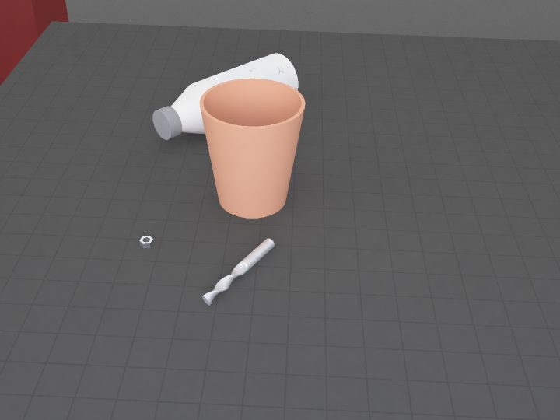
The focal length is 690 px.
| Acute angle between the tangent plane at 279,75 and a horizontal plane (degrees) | 51° |
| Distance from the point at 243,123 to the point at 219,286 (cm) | 16.5 cm |
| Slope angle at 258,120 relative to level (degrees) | 82° |
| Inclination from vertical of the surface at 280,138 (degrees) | 8° |
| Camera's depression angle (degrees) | 37° |
